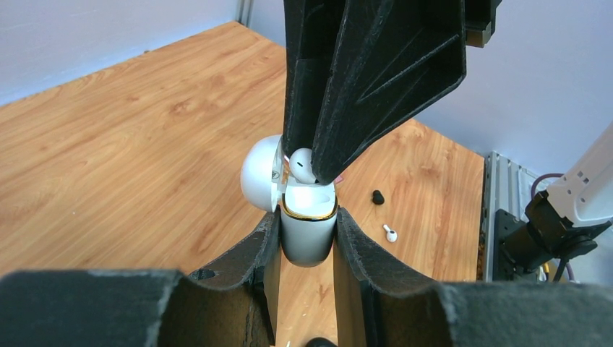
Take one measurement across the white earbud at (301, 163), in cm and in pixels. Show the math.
True span ≈ 1.4 cm
Edge pixels: (299, 149), (304, 183)
Apparent span = √((304 - 299)² + (183 - 149)²) = 34 px
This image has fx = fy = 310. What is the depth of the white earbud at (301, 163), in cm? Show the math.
Distance = focal length · true span / apparent span = 310 · 1.4 / 34 = 12.8 cm
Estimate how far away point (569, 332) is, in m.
0.03
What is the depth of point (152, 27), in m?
0.60
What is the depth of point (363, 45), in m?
0.10
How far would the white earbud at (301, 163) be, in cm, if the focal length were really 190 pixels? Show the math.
Distance = focal length · true span / apparent span = 190 · 1.4 / 34 = 7.8 cm
